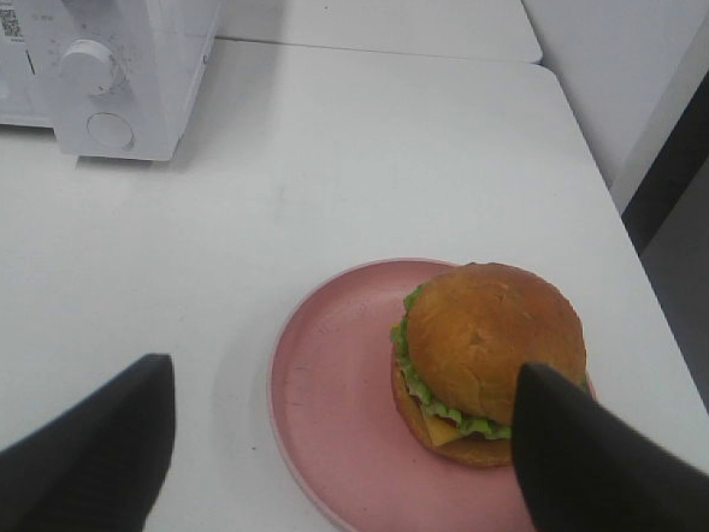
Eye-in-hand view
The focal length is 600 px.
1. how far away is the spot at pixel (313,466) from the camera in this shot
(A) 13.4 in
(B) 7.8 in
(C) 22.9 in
A
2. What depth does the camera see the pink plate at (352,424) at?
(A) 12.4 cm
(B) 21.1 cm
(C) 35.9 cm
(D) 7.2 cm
C
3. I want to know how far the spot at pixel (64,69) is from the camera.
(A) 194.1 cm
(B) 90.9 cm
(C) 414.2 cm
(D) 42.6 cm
D
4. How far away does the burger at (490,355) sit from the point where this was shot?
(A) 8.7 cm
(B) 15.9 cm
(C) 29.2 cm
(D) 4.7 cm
C
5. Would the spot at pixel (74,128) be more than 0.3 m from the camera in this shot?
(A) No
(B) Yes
B
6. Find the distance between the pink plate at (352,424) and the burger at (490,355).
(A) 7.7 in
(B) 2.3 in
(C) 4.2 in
C
